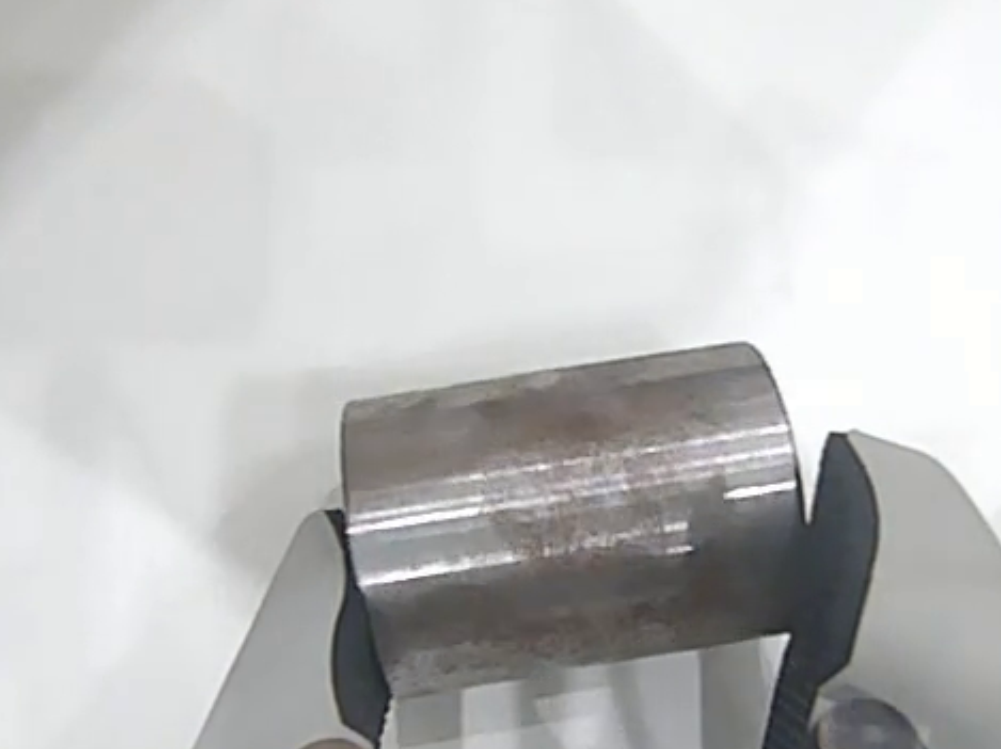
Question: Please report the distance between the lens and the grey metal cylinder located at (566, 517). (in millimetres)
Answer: 109

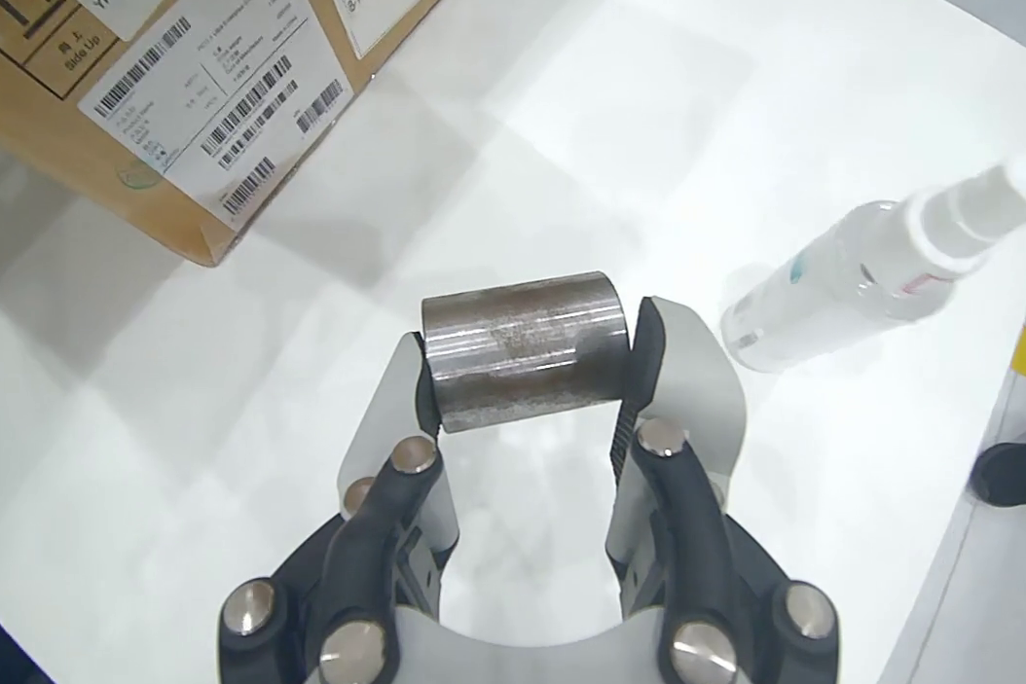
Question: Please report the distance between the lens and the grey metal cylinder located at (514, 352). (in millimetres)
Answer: 108

